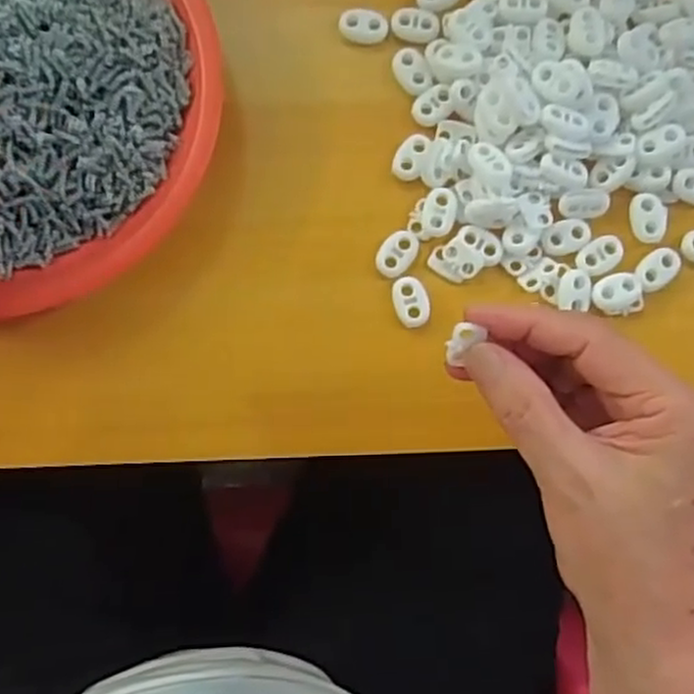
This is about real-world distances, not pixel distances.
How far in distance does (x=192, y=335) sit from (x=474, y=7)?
0.641 ft

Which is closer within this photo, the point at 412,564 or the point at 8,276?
the point at 8,276

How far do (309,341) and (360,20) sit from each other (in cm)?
15.1

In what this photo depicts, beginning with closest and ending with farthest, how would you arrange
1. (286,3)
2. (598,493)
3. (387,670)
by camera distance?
(598,493) → (286,3) → (387,670)

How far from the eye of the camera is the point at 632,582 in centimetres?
24.4

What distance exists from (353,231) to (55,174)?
0.13 metres

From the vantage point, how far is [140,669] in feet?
1.42

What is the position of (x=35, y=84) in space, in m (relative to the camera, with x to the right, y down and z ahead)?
(-0.127, -0.107, 0.320)

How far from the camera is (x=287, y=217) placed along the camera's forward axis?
0.34 m

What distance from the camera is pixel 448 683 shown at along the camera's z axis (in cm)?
50.7

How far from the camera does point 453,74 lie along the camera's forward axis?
0.34 meters

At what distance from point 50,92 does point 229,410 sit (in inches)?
5.91

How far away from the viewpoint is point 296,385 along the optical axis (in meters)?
0.33

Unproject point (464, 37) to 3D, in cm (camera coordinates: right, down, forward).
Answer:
(5.3, -14.0, 33.9)

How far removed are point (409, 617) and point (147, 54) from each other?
388 mm

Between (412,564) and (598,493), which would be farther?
(412,564)

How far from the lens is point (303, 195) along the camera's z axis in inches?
13.62

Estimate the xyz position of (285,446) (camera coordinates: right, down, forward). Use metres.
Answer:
(-0.025, 0.042, 0.325)

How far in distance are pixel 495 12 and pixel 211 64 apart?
131 millimetres

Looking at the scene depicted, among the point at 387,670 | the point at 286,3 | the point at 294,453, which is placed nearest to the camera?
the point at 294,453

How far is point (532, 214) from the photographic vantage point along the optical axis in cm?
32.9

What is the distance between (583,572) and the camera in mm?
251

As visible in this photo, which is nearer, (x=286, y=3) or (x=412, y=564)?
(x=286, y=3)
